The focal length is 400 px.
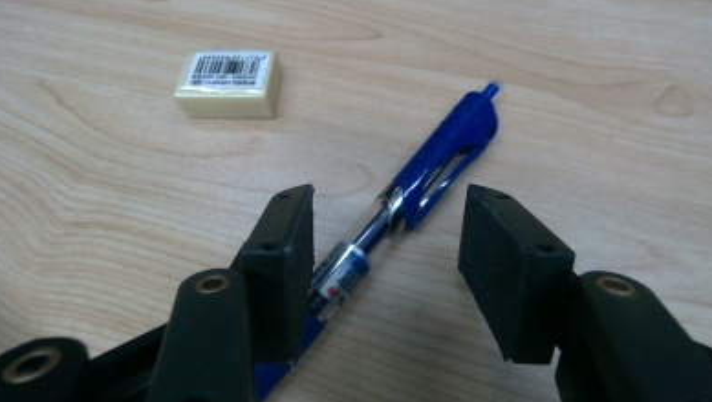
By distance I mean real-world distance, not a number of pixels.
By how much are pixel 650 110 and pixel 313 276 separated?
0.409 ft

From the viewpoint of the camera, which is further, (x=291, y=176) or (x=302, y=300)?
(x=291, y=176)

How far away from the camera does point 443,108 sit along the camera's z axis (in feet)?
0.46

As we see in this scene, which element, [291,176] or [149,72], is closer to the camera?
[291,176]

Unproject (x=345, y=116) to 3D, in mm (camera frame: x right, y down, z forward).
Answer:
(-4, -30, 140)

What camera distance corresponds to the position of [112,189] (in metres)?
0.13

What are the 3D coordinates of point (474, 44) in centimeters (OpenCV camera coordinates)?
(4.5, -6.0, 15.2)

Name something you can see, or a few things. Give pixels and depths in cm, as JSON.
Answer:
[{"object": "blue pen", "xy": [414, 196], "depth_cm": 11.4}, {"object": "cream eraser", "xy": [227, 83], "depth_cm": 13.2}]

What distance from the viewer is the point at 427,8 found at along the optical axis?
0.531 feet

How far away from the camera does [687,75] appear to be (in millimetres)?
140

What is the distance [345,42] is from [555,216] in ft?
0.33

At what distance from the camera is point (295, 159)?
0.13 meters

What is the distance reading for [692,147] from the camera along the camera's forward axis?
127mm

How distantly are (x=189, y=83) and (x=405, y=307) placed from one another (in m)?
0.10

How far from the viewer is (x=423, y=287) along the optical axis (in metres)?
0.11

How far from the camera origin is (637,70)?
142 mm

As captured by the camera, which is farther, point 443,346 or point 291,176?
point 291,176

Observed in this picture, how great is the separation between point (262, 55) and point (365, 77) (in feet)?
0.12
